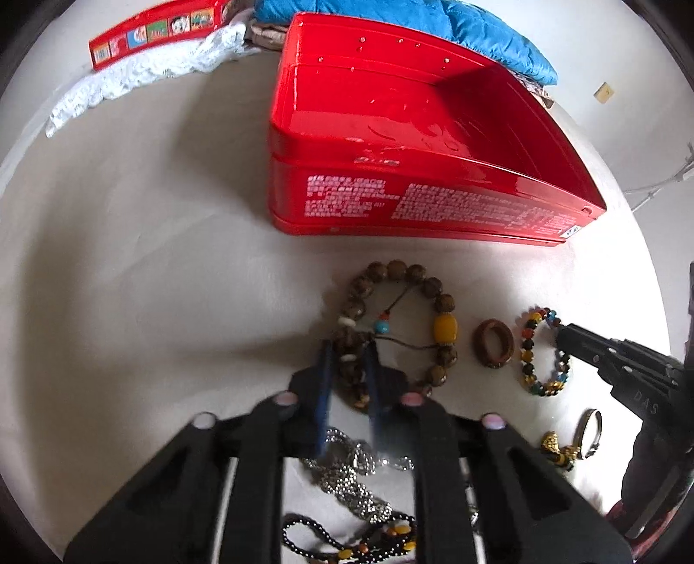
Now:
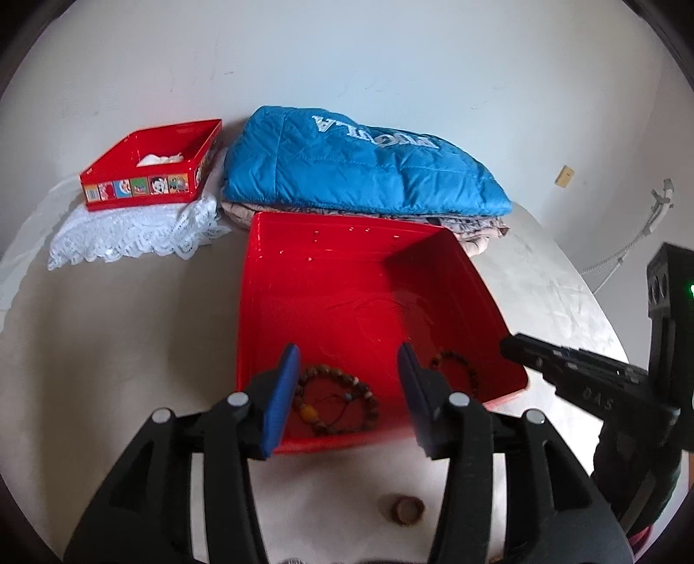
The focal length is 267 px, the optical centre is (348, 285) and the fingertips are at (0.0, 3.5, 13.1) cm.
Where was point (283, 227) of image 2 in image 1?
[326, 29]
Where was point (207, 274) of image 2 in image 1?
[234, 78]
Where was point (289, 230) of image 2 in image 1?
[333, 33]
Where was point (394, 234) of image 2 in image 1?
[445, 56]
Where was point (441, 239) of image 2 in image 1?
[497, 74]
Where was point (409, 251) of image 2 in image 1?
[462, 80]
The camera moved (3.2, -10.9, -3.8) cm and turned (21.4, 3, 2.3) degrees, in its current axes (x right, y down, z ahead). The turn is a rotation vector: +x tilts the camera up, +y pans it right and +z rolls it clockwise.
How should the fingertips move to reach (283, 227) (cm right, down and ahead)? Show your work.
In image 1: (326, 29)
Lens distortion: too large to triangulate
Depth by eye: about 29.3 cm
Right of the camera: about -7.4 cm
Down from the camera: about -6.7 cm
Offset = (right, down, depth) - fingertips = (-7.4, -6.7, 29.3) - (0.0, 3.5, 13.1) = (-7.4, -10.2, 16.2) cm
If I closed now, would that point be between the fingertips? no
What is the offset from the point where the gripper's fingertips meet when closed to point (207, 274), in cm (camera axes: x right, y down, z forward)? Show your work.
In image 1: (234, 78)
Lens distortion: too large to triangulate
Depth by eye: about 28.5 cm
Right of the camera: about -16.7 cm
Down from the camera: about -1.4 cm
Offset = (right, down, depth) - fingertips = (-16.7, -1.4, 28.5) - (0.0, 3.5, 13.1) = (-16.7, -4.9, 15.4) cm
If I closed now, would that point be between the fingertips? no
